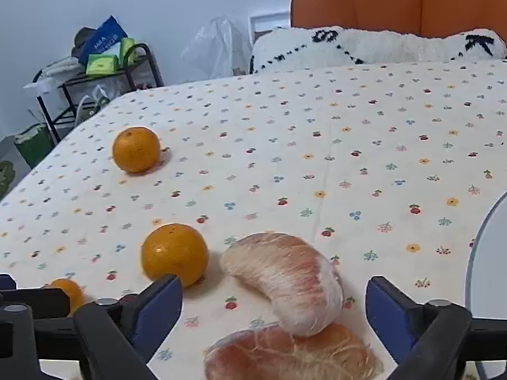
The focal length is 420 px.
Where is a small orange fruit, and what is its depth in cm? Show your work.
Location: (174, 247)
Edges: (141, 246), (208, 260)
Apparent size = √((208 - 141)² + (260 - 246)²) = 68 px
True size ≈ 3.9 cm
Depth = focal length · true size / apparent size = 420 · 3.9 / 68 = 24.1 cm
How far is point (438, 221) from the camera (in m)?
0.238
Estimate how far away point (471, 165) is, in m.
0.272
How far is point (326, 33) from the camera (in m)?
0.711
